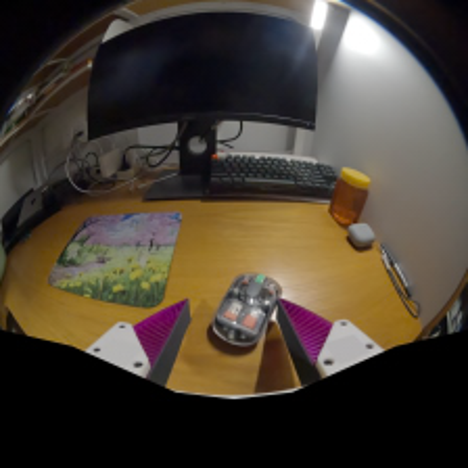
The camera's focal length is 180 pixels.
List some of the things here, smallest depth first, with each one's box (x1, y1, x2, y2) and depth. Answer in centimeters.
transparent computer mouse: [213, 274, 282, 347]; 15.6 cm
floral mouse pad: [48, 213, 182, 307]; 25.5 cm
orange bottle: [330, 167, 370, 226]; 33.3 cm
black keyboard: [209, 153, 336, 201]; 39.9 cm
black cable: [123, 123, 186, 169]; 44.4 cm

